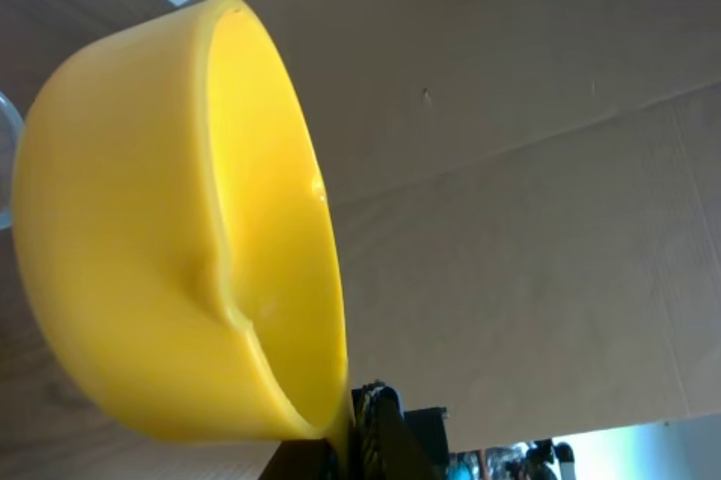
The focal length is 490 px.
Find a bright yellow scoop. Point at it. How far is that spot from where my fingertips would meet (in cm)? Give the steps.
Where the fingertips would meet: pixel (347, 426), depth ≈ 9.5 cm
Bright yellow scoop: pixel (172, 224), depth ≈ 6.8 cm
Forward = object depth - fingertip depth = 6.8 - 9.5 = -2.7 cm
Right of the fingertips ≈ -2.4 cm
Down from the fingertips ≈ -3.8 cm
Straight-line distance = sqrt(forward^2 + right^2 + down^2) = sqrt((-2.7)^2 + (-2.4)^2 + (-3.8)^2) = 5.2 cm
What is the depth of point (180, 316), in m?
0.070
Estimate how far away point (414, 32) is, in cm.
69.1
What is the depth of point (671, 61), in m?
0.588
